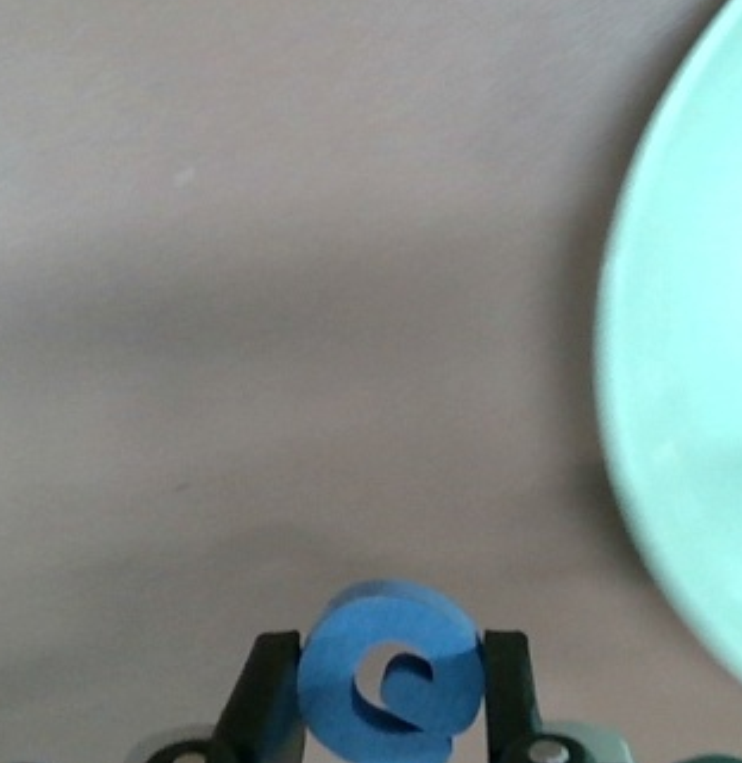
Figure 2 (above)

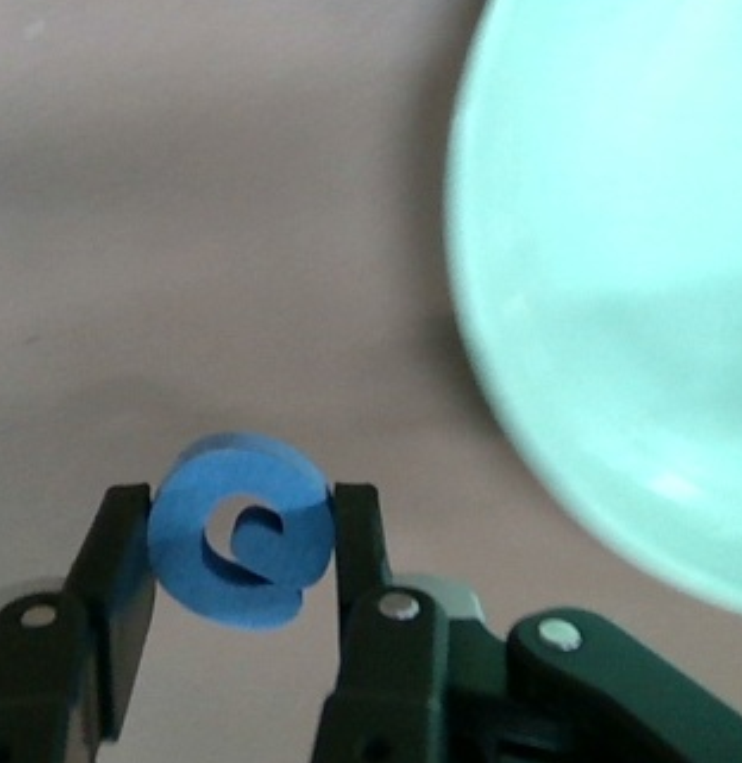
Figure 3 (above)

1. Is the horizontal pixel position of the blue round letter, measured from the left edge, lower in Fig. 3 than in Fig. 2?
yes
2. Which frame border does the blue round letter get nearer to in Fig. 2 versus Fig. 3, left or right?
right
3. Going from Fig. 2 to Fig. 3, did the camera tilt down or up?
down
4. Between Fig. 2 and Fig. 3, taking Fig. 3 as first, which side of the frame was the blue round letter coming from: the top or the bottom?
the top
